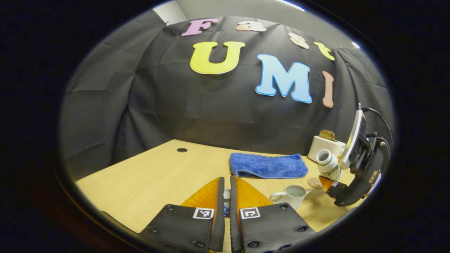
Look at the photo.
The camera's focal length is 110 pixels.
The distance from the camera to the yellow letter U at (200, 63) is 60.7 centimetres.
